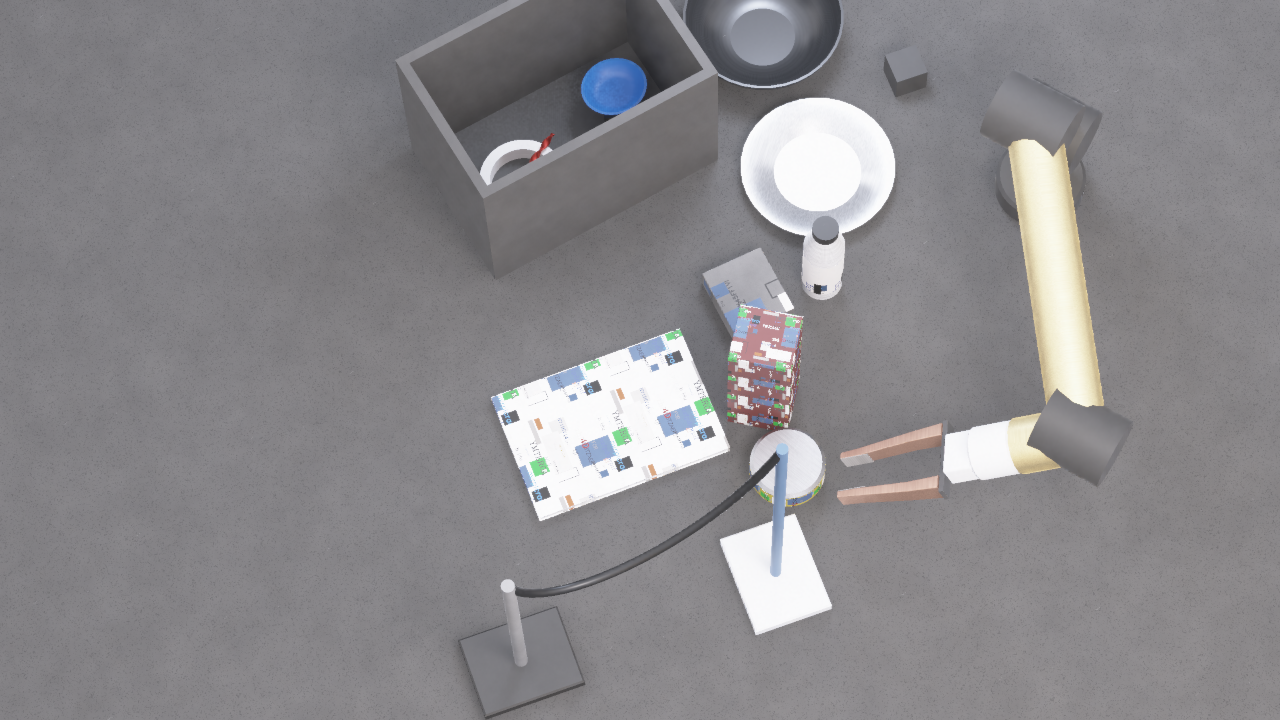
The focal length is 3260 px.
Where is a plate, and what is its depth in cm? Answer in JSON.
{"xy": [817, 165], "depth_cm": 381.5}
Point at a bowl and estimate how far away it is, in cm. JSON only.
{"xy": [613, 86], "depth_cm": 381.4}
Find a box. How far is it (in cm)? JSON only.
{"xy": [745, 287], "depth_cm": 373.1}
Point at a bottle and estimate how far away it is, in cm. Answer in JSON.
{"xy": [823, 259], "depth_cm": 365.5}
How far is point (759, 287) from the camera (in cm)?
373.1
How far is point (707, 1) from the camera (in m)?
3.879
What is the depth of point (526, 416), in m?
3.693
